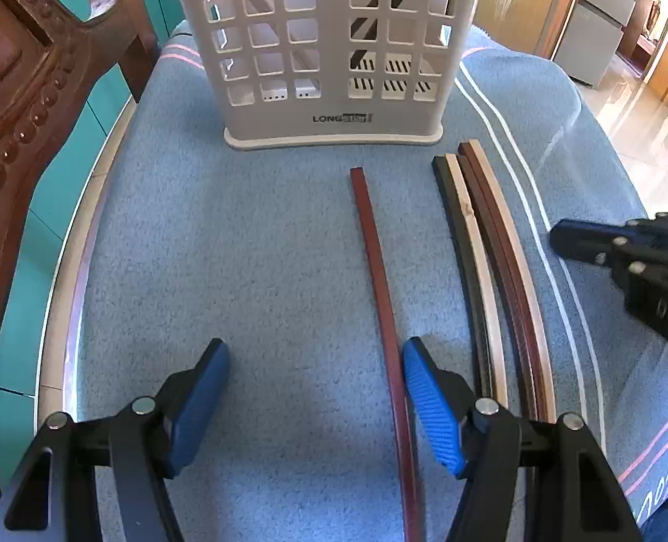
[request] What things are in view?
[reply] Basket, thin sticks, blue cloth, gripper jaws, carved wood
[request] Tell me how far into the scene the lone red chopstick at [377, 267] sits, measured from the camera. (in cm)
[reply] 13.0 centimeters
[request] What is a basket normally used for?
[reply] A basket is normally used for holding and storing things.
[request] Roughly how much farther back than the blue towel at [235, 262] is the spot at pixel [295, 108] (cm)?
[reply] 2.1 centimeters
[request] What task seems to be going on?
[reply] Picking up and sorting thin sticks
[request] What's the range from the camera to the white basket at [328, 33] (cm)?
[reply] 11.2 centimeters
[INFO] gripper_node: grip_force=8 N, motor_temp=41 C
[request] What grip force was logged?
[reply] The logged grip force was 8 N.
